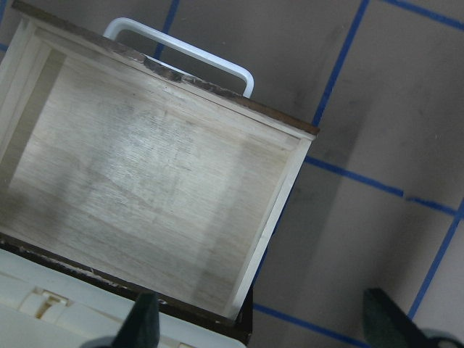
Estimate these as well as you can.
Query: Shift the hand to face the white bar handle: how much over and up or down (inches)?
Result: Left: 5.2 in, then up: 7.7 in.
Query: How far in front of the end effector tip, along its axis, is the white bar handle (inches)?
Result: 8.4 in.
